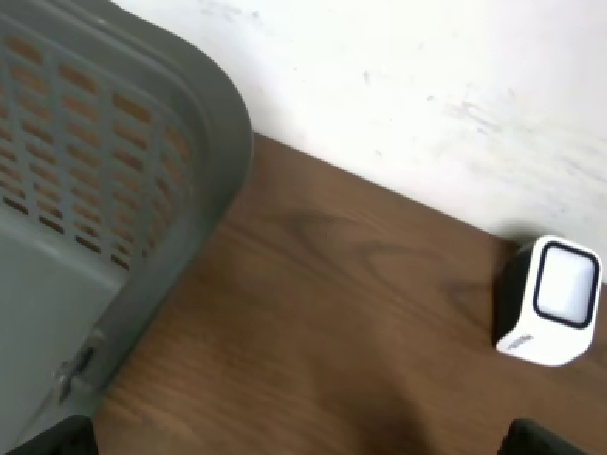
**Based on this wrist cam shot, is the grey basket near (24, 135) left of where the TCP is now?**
yes

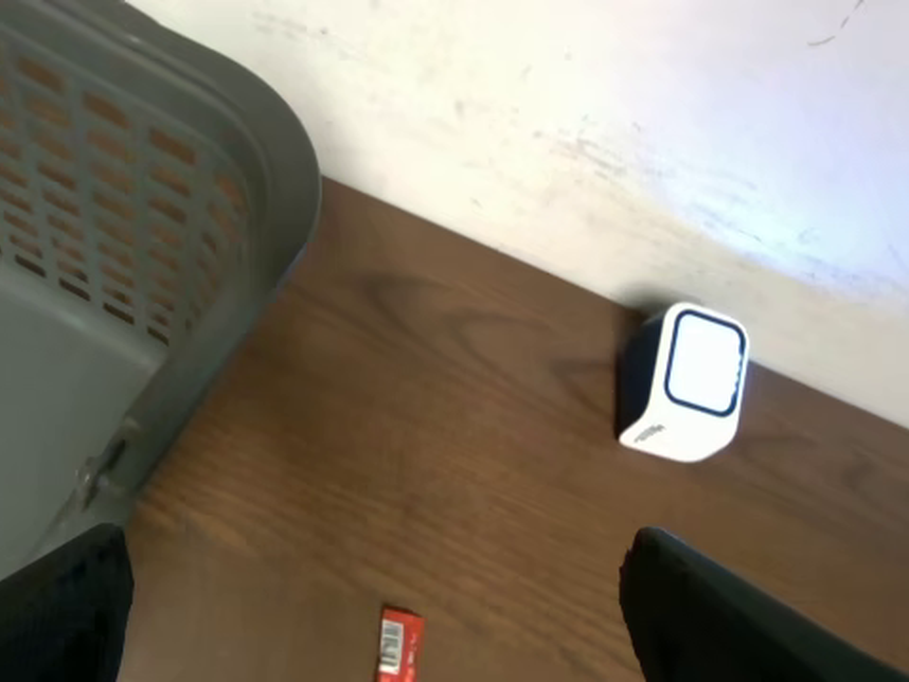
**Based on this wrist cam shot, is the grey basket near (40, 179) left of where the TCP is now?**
yes

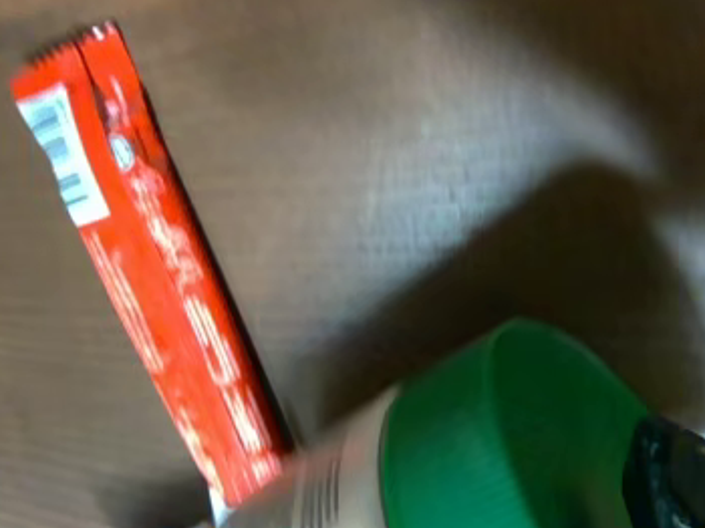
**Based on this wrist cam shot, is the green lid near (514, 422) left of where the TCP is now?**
no

